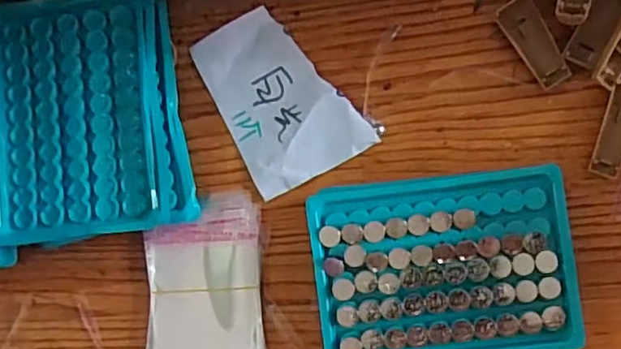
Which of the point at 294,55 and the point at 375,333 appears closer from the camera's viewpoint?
the point at 375,333

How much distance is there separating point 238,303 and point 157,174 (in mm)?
81

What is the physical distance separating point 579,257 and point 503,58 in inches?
4.56

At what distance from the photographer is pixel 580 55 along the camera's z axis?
12.54 inches

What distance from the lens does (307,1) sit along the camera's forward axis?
0.360m

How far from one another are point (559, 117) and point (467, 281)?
0.103 m

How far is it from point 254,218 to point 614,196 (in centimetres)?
19.7

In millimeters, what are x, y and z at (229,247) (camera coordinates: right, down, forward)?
(-43, 42, 346)

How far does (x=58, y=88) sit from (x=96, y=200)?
0.215 feet

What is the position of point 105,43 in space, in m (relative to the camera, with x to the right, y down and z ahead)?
(-0.107, -0.068, 0.359)

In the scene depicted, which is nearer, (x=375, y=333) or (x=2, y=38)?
(x=375, y=333)

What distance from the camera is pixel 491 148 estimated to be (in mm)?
328

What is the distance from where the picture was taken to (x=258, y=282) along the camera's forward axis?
343 millimetres

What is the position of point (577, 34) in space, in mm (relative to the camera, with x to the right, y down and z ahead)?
(142, -73, 319)

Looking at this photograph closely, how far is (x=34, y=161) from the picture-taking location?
1.167ft

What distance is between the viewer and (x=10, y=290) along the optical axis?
0.371 meters

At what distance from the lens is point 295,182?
34.7 centimetres

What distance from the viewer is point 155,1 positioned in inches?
14.20

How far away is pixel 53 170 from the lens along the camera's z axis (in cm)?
35.3

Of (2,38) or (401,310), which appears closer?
(401,310)

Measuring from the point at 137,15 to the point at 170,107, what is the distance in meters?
0.050
